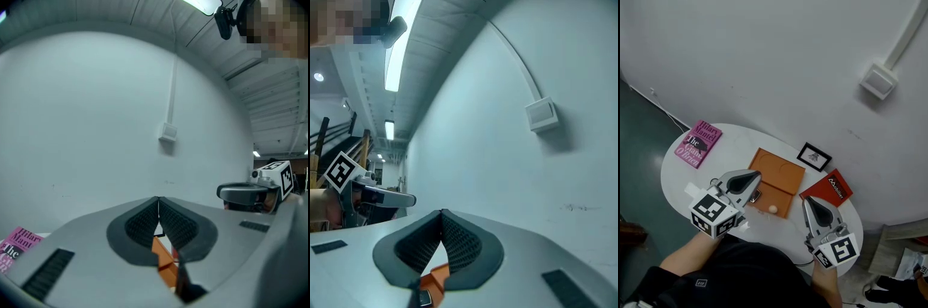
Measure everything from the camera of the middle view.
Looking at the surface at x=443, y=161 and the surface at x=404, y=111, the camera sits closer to the surface at x=443, y=161.
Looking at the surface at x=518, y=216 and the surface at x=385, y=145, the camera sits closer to the surface at x=518, y=216.
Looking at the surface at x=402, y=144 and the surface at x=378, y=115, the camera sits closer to the surface at x=378, y=115.
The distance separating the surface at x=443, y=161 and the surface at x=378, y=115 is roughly 2.4 m.
